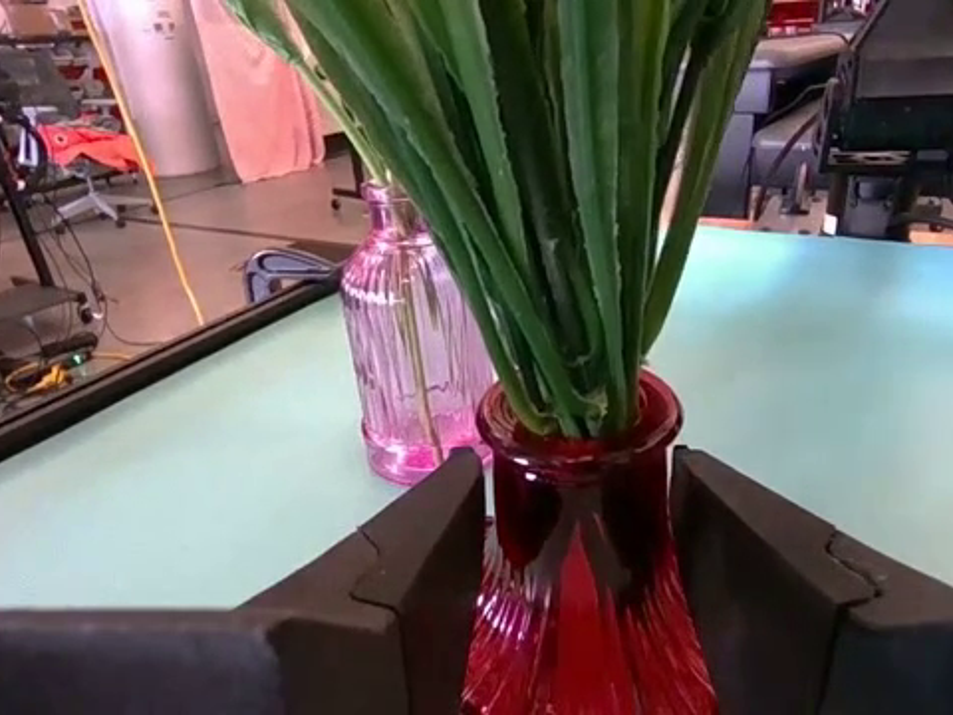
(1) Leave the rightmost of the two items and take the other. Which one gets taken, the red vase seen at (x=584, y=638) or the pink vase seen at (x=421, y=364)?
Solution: the pink vase
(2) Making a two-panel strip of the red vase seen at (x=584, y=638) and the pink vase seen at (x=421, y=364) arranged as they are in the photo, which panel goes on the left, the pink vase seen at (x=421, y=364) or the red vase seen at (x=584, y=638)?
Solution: the pink vase
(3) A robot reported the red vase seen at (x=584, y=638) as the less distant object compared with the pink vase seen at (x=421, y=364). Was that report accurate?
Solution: yes
